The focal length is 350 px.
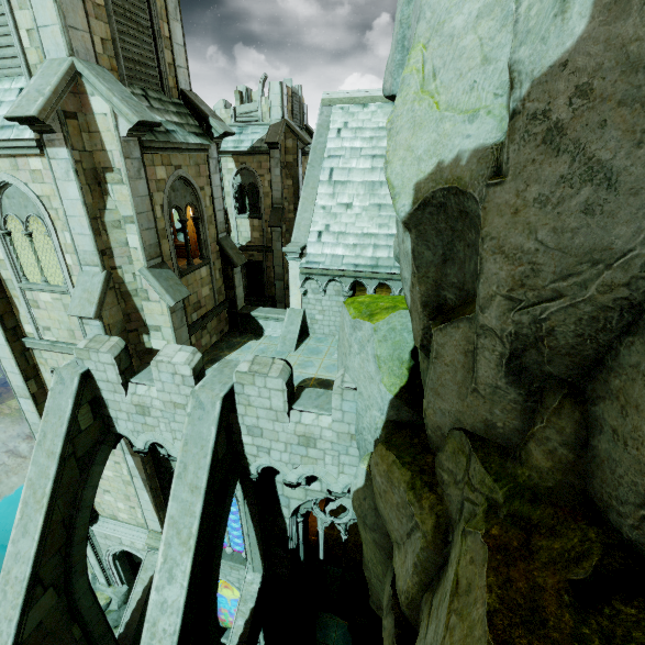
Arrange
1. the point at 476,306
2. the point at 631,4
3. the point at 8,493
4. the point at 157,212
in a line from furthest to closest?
1. the point at 8,493
2. the point at 157,212
3. the point at 476,306
4. the point at 631,4

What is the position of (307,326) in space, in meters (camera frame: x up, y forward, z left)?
(-0.17, 14.81, 0.66)

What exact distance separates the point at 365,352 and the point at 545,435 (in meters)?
3.69

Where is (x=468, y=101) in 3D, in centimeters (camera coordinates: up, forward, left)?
(254, 405, -168)

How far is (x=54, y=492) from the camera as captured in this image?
899cm

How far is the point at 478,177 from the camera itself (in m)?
3.87

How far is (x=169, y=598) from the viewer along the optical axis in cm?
776

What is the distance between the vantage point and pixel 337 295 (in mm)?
13885

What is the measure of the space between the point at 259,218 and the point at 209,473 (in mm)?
18463

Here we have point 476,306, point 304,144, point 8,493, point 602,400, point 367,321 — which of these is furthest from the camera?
point 8,493

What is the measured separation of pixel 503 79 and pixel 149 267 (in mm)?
9679

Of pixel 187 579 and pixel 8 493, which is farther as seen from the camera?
pixel 8 493

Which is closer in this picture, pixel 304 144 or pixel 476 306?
pixel 476 306

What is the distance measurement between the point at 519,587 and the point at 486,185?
3908 millimetres

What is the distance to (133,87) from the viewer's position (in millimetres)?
10111

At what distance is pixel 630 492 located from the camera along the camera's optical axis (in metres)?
3.02

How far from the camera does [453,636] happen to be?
135 inches

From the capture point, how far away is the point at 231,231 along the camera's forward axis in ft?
79.6

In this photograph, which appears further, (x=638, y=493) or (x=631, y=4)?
(x=638, y=493)

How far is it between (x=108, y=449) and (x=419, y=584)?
9495mm

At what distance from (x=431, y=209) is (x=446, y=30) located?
2.21 metres

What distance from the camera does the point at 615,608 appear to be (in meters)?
3.18

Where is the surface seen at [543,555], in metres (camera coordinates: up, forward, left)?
(-2.27, 3.47, -2.15)
